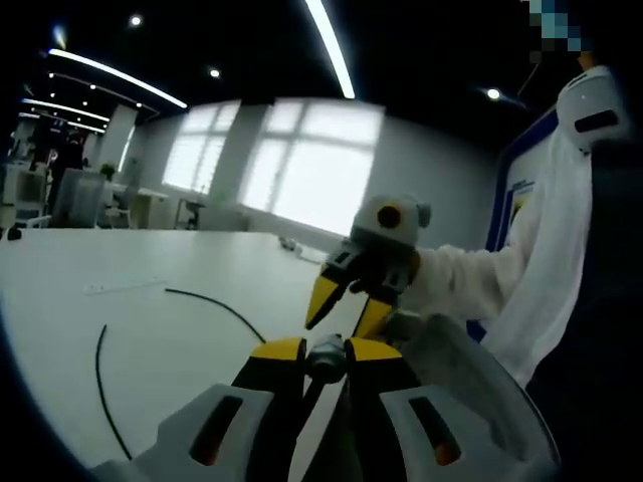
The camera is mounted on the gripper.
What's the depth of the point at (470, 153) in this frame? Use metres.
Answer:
1.981 m.
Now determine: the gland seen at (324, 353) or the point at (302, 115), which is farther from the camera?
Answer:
The point at (302, 115).
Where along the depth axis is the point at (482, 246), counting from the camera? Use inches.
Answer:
78.2 in.
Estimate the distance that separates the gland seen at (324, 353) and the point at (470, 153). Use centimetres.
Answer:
283.9 cm.
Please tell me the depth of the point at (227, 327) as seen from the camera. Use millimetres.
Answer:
441 mm.
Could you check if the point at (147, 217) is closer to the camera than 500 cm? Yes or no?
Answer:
Yes.
